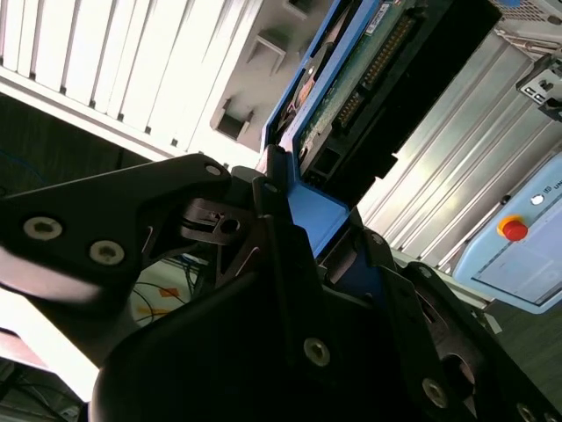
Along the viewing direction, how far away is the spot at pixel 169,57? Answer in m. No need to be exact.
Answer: 0.44 metres.
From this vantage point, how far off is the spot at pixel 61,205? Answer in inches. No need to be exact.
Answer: 3 inches.
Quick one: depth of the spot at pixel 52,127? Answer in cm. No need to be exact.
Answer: 135 centimetres.
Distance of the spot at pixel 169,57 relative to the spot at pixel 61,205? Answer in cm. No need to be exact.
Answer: 42 centimetres.
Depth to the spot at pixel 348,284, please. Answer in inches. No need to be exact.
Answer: 5 inches.
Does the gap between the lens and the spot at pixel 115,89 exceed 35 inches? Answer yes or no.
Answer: No.
